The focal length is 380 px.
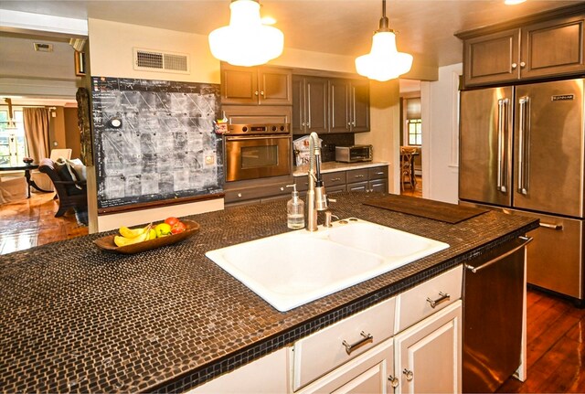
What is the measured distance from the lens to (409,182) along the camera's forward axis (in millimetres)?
8961

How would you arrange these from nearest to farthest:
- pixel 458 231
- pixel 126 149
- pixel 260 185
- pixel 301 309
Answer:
pixel 301 309
pixel 458 231
pixel 126 149
pixel 260 185

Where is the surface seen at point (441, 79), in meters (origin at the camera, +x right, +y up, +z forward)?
(1.95, 1.54, 4.97)

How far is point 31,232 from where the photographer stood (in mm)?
5668

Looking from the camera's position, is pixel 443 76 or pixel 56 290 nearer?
pixel 56 290

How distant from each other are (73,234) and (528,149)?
18.4ft

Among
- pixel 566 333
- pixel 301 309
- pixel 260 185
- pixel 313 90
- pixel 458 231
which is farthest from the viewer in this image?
pixel 313 90

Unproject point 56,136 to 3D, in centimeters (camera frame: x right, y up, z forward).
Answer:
(-698, 178, 1126)

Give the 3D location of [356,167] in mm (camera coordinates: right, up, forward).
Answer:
(798, 367, 4785)

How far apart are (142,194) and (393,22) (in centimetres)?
246

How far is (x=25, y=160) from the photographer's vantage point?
909 centimetres

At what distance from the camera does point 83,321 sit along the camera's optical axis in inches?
37.7

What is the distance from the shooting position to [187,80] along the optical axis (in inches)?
127

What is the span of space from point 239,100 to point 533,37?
8.09 feet

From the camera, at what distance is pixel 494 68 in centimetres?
318

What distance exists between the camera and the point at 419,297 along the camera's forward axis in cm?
133

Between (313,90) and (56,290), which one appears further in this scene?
(313,90)

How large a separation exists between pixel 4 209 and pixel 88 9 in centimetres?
686

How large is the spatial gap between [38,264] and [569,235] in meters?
3.30

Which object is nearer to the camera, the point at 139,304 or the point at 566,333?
the point at 139,304

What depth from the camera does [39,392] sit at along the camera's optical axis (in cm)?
70

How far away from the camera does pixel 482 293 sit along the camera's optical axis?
5.38ft

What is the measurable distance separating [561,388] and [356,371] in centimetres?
150
